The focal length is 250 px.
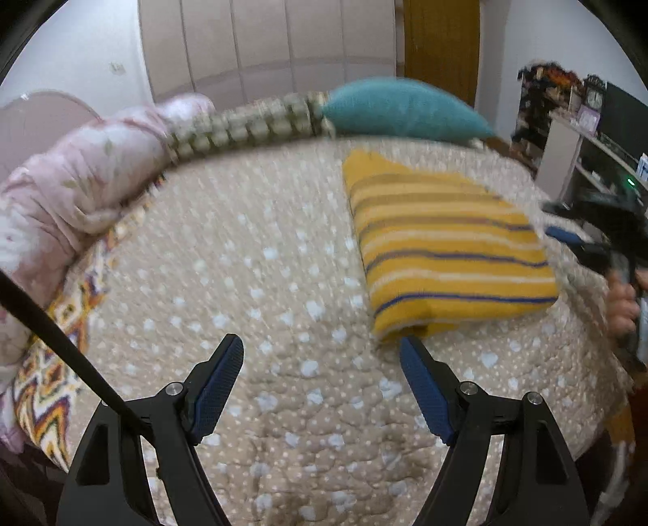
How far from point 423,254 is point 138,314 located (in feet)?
1.040

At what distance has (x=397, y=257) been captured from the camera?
7.72 inches

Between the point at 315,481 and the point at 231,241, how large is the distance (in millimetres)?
289

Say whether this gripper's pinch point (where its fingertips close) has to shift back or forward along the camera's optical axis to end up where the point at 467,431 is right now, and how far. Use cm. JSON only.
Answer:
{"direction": "back", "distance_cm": 8.3}

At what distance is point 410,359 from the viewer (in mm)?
97

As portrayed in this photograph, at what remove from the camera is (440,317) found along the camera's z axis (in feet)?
0.548

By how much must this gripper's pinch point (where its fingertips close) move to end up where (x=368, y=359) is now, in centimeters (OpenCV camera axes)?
(3.8, 3.8, 6.3)

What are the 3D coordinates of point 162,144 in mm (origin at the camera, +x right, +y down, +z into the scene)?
(-434, -344, 509)

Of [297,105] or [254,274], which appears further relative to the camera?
[297,105]

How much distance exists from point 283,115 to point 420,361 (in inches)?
22.49

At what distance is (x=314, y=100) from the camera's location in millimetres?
494

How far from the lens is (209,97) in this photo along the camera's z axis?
1594mm

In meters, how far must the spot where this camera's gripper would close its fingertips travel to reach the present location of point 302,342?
0.086

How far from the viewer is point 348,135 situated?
21.61 inches

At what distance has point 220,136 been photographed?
511mm

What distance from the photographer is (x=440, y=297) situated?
0.170 meters

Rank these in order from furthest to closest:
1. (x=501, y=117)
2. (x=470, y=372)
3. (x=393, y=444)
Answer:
(x=501, y=117)
(x=470, y=372)
(x=393, y=444)

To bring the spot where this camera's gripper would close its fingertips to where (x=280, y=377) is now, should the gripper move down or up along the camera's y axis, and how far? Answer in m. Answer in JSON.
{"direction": "down", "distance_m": 0.052}

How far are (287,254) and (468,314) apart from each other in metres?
0.203

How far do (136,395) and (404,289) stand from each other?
10.39 inches

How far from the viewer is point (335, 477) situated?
0.130 m

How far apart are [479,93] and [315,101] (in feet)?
10.068

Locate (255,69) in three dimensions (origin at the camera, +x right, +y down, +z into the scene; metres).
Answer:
(-0.537, -1.630, 1.472)

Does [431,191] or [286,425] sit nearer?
[286,425]

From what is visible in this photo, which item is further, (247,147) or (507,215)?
(247,147)

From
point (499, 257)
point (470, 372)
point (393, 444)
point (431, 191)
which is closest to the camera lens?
point (393, 444)

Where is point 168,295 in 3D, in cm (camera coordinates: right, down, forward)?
(-18.5, 2.9, 25.9)
